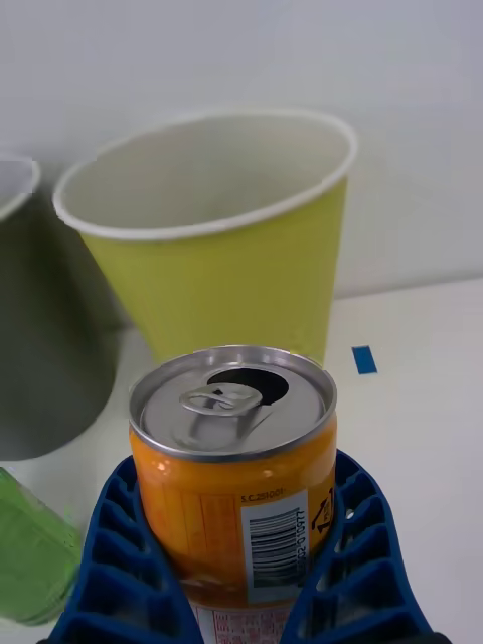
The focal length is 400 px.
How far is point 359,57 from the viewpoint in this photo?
32.3cm

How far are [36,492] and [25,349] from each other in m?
0.149

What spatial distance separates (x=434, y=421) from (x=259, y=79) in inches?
13.30

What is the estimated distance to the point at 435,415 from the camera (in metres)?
0.363

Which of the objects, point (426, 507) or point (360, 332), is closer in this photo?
point (426, 507)

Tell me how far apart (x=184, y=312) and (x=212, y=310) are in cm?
1.8

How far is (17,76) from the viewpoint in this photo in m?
0.317

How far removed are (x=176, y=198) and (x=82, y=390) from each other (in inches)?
8.20

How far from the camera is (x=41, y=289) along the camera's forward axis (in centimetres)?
30.7

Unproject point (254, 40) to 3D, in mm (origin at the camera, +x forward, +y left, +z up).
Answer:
(311, -11, 225)

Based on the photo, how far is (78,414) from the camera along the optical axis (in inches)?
15.31

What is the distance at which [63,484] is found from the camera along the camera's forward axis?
0.367m

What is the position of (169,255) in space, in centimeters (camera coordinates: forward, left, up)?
(21.5, 3.8, 3.7)

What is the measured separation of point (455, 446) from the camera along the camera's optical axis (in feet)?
1.111

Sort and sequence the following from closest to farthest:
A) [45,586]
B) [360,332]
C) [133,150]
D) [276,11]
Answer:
[45,586] → [276,11] → [133,150] → [360,332]

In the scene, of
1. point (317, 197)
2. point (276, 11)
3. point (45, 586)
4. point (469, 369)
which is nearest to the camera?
point (317, 197)

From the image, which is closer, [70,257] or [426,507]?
[426,507]

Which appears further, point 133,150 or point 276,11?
point 133,150

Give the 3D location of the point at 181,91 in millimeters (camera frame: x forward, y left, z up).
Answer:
(332, 50, 197)

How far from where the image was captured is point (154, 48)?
1.018ft

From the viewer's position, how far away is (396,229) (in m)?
0.437

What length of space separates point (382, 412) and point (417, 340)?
10.5 centimetres

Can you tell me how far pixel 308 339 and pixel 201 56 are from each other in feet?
0.801
